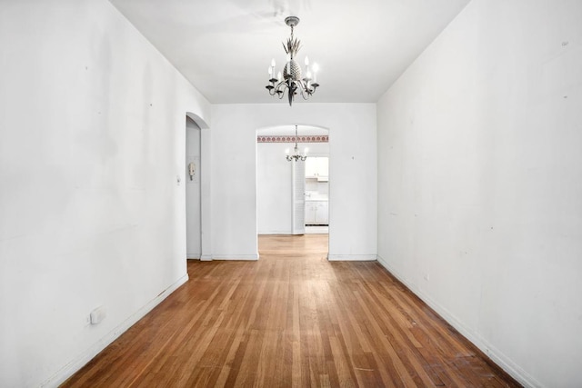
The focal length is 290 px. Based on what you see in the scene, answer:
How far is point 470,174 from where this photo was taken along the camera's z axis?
8.15 feet

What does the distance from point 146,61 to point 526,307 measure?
390 cm

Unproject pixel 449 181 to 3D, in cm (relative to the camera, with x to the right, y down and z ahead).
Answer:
(153, -12, 284)

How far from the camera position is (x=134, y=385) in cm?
191

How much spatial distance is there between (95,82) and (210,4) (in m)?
1.15

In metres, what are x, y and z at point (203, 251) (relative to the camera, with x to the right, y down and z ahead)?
(-1.63, 1.07, 5.46)

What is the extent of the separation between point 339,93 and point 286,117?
42.8 inches

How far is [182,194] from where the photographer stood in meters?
4.09

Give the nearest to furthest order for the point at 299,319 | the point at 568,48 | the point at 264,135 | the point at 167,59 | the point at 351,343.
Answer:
the point at 568,48 → the point at 351,343 → the point at 299,319 → the point at 167,59 → the point at 264,135

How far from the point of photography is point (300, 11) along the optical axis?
262 cm

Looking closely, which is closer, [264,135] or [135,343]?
[135,343]

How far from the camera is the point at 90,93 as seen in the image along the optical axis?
225 cm

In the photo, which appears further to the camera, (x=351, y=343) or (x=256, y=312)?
(x=256, y=312)

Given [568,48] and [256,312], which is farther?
[256,312]

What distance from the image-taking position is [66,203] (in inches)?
79.0

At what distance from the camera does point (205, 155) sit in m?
5.45

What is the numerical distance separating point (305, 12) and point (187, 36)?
1277mm

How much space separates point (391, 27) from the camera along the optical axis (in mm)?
2900

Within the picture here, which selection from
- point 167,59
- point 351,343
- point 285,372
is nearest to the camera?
point 285,372

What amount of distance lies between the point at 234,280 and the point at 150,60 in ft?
9.74

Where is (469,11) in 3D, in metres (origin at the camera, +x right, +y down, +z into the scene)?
(1.51, -1.54, 2.47)

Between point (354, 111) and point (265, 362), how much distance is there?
4.47m

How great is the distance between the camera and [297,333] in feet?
8.63
